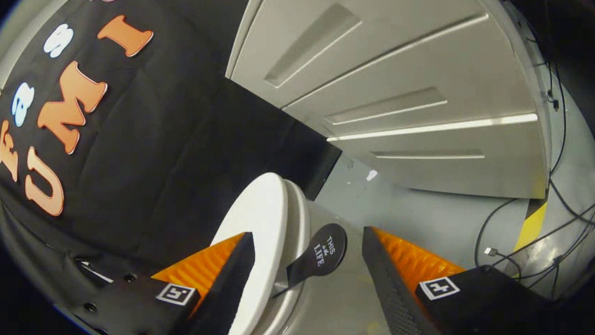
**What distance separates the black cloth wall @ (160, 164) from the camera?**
0.859 m

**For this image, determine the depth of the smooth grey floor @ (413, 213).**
0.443 m

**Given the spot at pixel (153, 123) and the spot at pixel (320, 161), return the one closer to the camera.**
the spot at pixel (153, 123)

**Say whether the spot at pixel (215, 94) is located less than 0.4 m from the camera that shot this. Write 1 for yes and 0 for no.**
0

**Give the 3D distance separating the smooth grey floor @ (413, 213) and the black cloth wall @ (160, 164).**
0.935 m

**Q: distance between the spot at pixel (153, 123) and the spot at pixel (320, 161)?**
0.837 m

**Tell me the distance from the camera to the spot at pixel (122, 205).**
0.821 m

